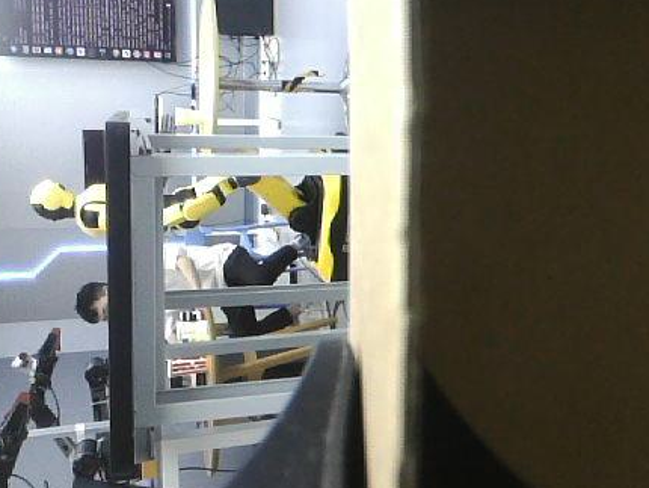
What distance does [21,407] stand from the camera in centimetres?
181.6

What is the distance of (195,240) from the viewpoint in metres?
3.505

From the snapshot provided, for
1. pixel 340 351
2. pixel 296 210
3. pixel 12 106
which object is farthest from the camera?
pixel 12 106

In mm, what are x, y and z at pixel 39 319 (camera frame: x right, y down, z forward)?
(-1734, 455, 4726)

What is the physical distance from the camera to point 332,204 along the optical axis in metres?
2.805

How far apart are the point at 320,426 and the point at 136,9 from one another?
451.3 centimetres

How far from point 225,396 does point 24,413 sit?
1.773 feet

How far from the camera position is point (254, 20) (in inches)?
172.96

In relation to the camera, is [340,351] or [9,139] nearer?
[340,351]

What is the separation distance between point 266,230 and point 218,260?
331 millimetres

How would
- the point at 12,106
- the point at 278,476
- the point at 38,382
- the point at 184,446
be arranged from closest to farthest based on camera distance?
the point at 278,476 → the point at 184,446 → the point at 38,382 → the point at 12,106

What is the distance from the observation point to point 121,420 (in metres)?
1.509

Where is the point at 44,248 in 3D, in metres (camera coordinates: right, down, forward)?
(-1.674, 0.021, 4.601)

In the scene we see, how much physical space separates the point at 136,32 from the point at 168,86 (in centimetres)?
35.4

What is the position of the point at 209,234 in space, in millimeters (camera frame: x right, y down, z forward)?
(-539, -44, 3527)

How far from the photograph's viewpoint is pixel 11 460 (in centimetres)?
175.8

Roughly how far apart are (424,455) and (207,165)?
1450 millimetres

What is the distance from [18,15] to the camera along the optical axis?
4171 millimetres

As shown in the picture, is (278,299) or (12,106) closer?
(278,299)

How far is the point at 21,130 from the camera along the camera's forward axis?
4.374 metres

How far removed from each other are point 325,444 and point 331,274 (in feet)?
9.143

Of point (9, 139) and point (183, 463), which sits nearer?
point (183, 463)

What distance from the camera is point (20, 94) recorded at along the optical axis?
431.5cm
